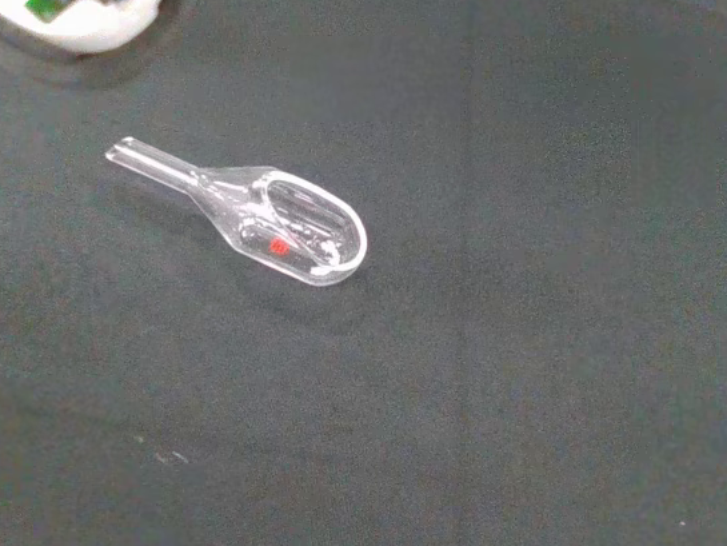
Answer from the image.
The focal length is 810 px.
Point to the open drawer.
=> I don't see the open drawer anywhere in the frame.
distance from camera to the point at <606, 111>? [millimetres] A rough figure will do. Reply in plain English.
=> The depth at the point at <606, 111> is 448 mm.
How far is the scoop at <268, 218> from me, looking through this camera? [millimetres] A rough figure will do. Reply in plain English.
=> The distance from the camera to the scoop at <268, 218> is 323 mm.
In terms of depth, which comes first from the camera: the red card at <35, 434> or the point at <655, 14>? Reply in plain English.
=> I can't answer that: there isn't a red card in the photo.
